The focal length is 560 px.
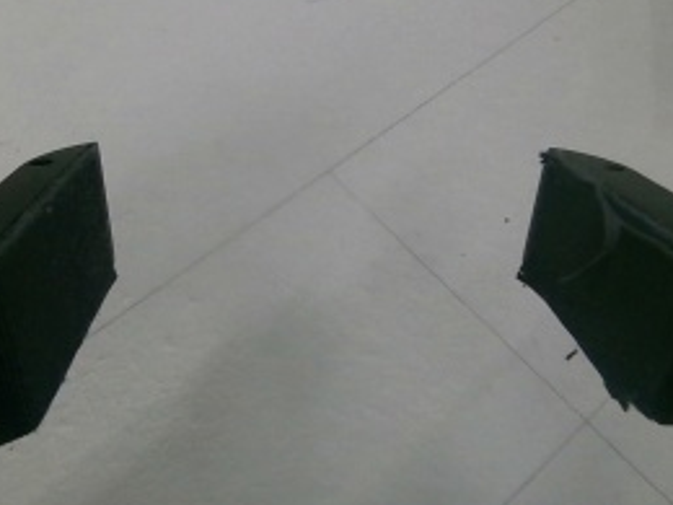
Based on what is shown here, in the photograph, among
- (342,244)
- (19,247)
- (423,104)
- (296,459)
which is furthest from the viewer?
(423,104)

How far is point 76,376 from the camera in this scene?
5.17 inches

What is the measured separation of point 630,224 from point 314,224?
0.284 ft

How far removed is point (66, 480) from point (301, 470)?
53 mm

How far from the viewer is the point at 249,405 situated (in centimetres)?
13.2

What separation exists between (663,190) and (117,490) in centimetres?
12.0

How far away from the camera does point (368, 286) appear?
5.80 inches

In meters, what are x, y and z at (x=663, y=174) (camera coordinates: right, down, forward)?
(0.092, -0.022, 0.168)

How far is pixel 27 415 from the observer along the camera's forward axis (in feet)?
0.24

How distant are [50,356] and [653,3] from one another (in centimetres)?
21.6

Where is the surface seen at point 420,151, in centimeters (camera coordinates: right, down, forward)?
(2.4, -3.0, 16.7)

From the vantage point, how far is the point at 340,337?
0.461 feet

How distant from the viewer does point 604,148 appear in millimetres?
171

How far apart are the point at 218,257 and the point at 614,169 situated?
0.311ft

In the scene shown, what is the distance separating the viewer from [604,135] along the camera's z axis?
17.3 centimetres

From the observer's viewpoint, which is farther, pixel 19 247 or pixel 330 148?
pixel 330 148

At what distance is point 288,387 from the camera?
134 millimetres

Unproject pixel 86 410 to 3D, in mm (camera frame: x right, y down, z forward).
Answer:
(-59, 37, 128)

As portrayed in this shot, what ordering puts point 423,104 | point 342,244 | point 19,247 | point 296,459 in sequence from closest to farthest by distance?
point 19,247
point 296,459
point 342,244
point 423,104

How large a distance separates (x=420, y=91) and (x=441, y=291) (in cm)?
6.7

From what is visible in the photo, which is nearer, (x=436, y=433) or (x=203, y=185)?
(x=436, y=433)

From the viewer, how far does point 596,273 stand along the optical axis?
0.09 meters

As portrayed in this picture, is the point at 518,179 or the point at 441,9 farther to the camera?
the point at 441,9
